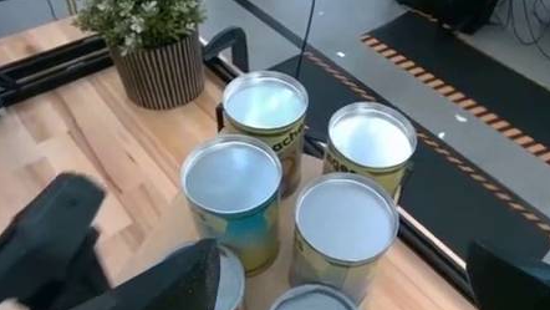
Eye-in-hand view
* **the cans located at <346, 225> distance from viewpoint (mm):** 255
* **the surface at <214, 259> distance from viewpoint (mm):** 102
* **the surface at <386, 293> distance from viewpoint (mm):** 476
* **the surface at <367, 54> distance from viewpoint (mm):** 2297
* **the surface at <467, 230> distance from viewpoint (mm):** 1539
